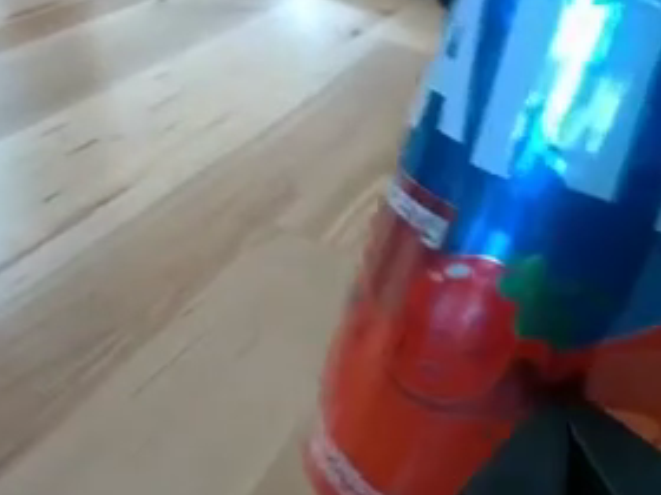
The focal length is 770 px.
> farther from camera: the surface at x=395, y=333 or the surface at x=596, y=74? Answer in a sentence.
Comparing the surface at x=395, y=333 with the surface at x=596, y=74, the object at greater depth is the surface at x=395, y=333.
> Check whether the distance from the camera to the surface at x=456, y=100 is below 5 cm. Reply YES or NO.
NO
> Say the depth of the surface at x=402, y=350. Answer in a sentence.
The camera sees the surface at x=402, y=350 at a depth of 12.0 cm.
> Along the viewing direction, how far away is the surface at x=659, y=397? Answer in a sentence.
From the lens, the surface at x=659, y=397 is about 11.0 cm away.
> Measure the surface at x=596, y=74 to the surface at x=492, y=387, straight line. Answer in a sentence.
distance from the surface at x=596, y=74 to the surface at x=492, y=387 is roughly 4.7 cm
